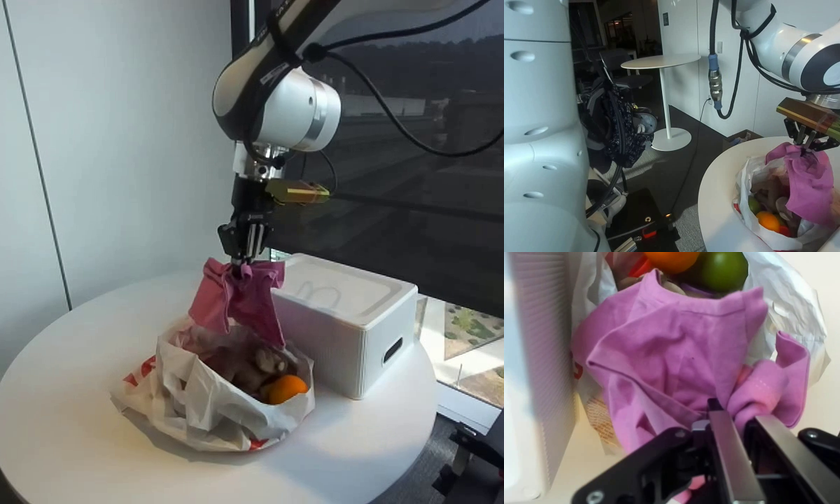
**Question:** Which is closer to where the photo was taken from, the green fruit at (724, 268) or the surface at (576, 485)?
**Answer:** The green fruit at (724, 268).

**Question:** Judge whether the surface at (816, 449) lies more than 60 mm away from the camera. Return a boolean.
**Answer:** True

**Question:** how far away is the surface at (507, 289) from the camera in this shot
**Answer:** Approx. 213 mm.

